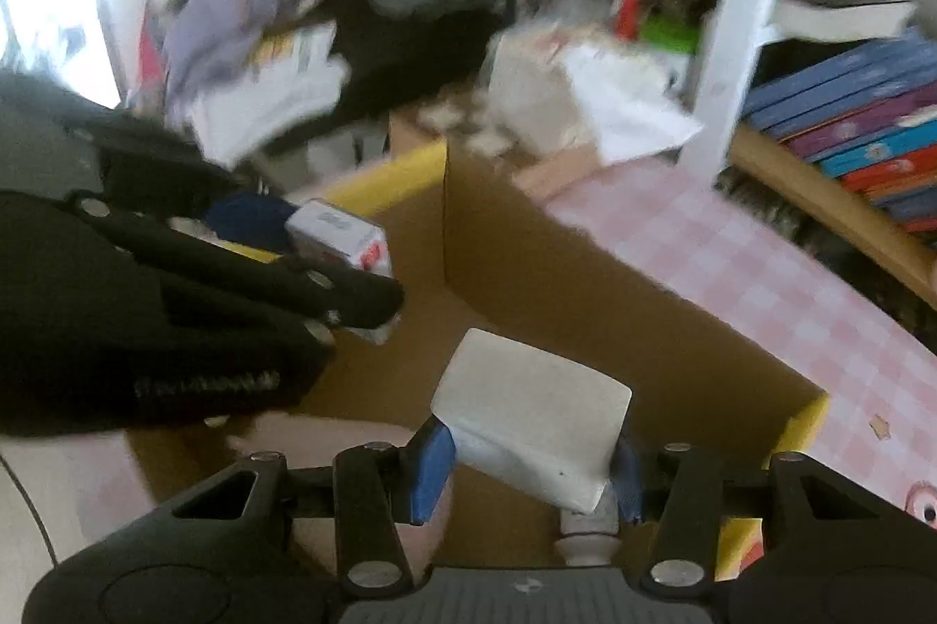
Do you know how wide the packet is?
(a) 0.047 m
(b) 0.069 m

a

